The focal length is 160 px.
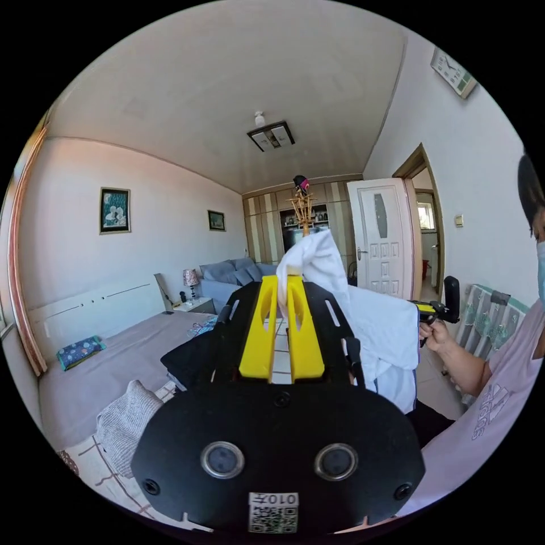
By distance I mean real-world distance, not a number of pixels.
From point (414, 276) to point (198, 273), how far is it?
12.307 ft

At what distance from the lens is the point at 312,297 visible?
10.0cm

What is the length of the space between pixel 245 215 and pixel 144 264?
10.036ft

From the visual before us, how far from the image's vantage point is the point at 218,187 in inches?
129.70

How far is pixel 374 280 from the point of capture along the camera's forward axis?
7.647 feet

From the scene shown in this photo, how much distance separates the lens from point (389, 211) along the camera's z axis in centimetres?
206.6

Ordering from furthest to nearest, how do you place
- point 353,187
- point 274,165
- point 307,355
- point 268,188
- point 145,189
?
point 268,188 > point 274,165 > point 353,187 > point 145,189 > point 307,355

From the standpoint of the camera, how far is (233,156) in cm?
239.1

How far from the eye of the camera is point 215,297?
2417 mm

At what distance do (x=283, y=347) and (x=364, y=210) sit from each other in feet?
7.906

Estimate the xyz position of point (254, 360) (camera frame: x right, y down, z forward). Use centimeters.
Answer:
(-0.9, 3.7, 6.6)

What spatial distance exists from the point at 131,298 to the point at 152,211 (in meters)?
1.311

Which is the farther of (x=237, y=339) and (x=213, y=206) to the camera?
(x=213, y=206)

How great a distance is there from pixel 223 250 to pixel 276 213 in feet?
5.666

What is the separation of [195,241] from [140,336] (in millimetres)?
1945

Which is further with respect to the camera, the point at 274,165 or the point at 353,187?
the point at 274,165

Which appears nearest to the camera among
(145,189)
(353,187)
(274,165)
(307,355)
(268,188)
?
(307,355)

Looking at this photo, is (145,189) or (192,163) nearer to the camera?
(145,189)

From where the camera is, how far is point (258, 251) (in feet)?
14.338

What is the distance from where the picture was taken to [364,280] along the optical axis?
2.387m

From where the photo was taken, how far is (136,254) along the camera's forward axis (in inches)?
67.21

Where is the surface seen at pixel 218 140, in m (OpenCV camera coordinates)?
(-0.869, -2.140, 1.851)

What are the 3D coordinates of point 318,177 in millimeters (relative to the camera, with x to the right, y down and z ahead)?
(1165, -2657, 3652)
